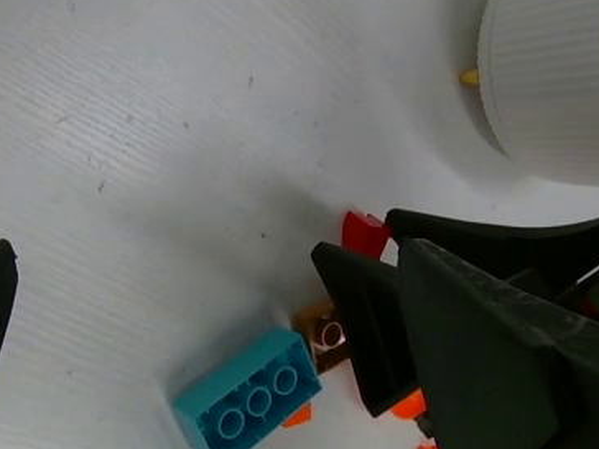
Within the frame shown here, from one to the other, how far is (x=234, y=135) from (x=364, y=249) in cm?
9.1

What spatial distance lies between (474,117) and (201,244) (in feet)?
0.65

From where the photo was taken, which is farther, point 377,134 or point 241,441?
point 377,134

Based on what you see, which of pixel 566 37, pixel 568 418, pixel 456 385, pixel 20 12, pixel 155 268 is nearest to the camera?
pixel 568 418

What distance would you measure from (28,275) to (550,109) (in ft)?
0.88

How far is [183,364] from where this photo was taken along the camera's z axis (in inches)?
11.36

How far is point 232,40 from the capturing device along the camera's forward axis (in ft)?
0.95

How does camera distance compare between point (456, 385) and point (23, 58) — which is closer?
point (456, 385)

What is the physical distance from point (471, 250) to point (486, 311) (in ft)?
0.66

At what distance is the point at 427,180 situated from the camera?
1.237 feet

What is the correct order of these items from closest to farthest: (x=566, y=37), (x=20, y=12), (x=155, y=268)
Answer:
(x=20, y=12) < (x=155, y=268) < (x=566, y=37)

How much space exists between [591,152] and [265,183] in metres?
0.17

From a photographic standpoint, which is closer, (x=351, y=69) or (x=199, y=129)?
(x=199, y=129)

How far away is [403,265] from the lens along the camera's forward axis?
15.1cm

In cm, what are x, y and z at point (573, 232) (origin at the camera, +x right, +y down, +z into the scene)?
(10.6, 0.3, 26.4)

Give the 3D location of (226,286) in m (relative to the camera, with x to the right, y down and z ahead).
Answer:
(-0.034, 0.029, 0.299)

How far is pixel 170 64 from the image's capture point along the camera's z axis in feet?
0.89

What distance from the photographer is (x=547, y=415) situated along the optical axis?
0.09 metres

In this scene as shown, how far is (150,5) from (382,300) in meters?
0.16

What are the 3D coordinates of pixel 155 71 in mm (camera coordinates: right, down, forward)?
(-62, -65, 267)

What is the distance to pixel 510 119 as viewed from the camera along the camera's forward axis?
1.204ft

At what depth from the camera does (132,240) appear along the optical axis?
0.877ft

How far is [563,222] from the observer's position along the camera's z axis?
465 mm
